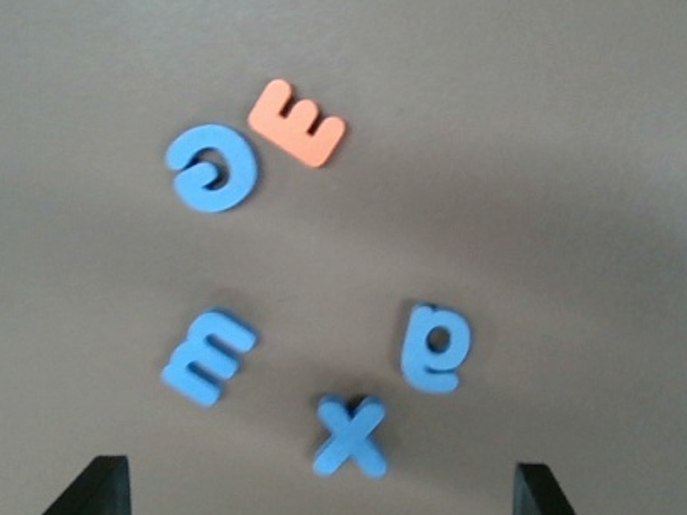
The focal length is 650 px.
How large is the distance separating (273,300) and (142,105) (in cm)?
8.9

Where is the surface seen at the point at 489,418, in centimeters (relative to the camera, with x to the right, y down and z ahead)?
(5.9, 6.5, 26.4)

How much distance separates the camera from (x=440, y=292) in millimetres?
253

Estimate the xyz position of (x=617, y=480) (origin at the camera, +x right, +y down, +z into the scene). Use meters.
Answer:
(0.113, 0.092, 0.266)

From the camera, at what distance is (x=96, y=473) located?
141mm

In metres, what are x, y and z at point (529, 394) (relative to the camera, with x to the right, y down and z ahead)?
(0.075, 0.055, 0.260)

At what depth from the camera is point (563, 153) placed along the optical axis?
23.8cm

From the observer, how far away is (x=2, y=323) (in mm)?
268

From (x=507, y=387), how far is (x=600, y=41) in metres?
0.14

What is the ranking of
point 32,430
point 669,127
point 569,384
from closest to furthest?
point 669,127 < point 569,384 < point 32,430

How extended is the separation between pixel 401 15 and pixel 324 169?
2.44 inches

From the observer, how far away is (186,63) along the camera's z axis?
0.788 ft

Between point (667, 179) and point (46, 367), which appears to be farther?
point (46, 367)

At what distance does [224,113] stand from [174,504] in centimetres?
16.6

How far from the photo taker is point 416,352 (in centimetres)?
25.3

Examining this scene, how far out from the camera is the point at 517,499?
0.15 metres

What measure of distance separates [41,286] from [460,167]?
6.76 inches

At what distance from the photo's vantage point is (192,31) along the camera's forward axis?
23.7 centimetres

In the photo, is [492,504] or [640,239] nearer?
[640,239]

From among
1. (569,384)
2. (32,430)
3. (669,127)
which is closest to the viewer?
(669,127)

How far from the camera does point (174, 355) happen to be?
260mm

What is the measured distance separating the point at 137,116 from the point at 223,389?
0.370 ft

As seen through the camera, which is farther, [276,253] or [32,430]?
[32,430]
